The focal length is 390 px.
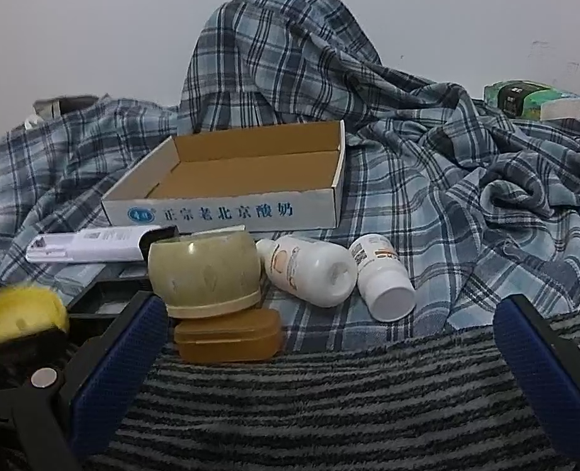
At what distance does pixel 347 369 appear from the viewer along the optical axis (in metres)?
0.183

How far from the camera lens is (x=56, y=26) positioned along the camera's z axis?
63.0 cm

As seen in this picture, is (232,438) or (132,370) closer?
(132,370)

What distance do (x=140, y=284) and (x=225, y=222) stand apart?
0.100m

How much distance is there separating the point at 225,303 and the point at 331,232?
0.139 m

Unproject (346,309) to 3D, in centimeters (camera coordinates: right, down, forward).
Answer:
(3.6, 4.9, 25.0)

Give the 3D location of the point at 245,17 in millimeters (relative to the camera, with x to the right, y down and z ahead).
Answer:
(-64, -281, 448)

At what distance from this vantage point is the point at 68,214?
39.2cm

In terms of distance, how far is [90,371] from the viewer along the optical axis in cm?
7.5

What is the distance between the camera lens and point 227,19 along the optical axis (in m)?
0.448

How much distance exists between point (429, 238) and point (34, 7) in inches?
35.52

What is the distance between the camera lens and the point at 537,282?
0.212 m

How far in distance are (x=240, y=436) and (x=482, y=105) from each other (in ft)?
1.461

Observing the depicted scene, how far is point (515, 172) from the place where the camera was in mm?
286

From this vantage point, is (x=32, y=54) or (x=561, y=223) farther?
(x=32, y=54)

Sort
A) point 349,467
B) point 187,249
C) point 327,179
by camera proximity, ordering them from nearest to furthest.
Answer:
point 349,467
point 187,249
point 327,179

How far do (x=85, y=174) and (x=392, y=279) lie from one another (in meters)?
0.444

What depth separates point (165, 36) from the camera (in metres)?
0.616

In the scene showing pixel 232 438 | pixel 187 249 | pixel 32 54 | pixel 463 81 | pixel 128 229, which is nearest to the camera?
pixel 232 438

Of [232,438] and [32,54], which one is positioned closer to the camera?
[232,438]

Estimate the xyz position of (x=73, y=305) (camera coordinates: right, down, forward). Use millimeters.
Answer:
(-159, 56, 250)

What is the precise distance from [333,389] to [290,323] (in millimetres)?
87

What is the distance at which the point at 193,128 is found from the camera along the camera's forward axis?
1.684ft
